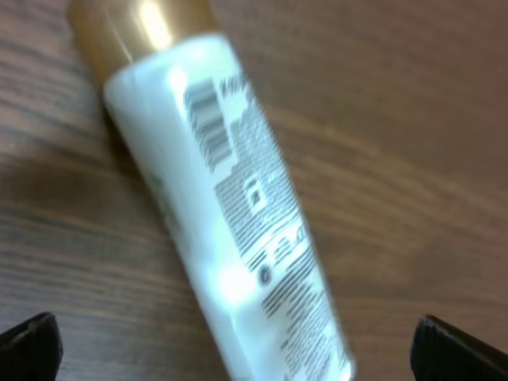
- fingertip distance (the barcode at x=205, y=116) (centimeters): 6.7
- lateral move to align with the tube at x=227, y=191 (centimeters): left by 0.2
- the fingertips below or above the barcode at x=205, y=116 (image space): below
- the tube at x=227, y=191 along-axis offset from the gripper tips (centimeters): 4.3
